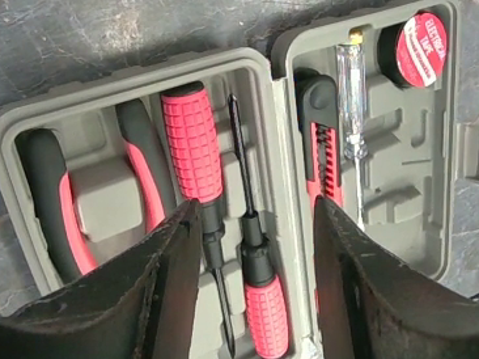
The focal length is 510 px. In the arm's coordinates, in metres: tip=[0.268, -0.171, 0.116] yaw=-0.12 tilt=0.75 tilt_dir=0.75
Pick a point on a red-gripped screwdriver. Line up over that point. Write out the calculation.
Red-gripped screwdriver: at (186, 108)
Where the gripper would land: (156, 140)
Error right in the picture ≈ 0.015 m
Error up in the picture ≈ 0.012 m
Picture right, in the arm's axes = (cos(yaw), sin(yaw)) = (cos(-0.12), sin(-0.12)) = (0.993, -0.120)
Picture up, in the arm's axes = (-sin(yaw), cos(yaw)) = (0.120, 0.993)
Move = error right × picture right + error up × picture up = 0.015 × (0.993, -0.120) + 0.012 × (0.120, 0.993) = (0.016, 0.010) m
Target = tip + move = (0.268, -0.171) + (0.016, 0.010) = (0.284, -0.161) m
Distance to move = √(0.016² + 0.010²) = 0.019 m
Already lined up (within 0.02 m)? 0.019 < 0.02, so yes
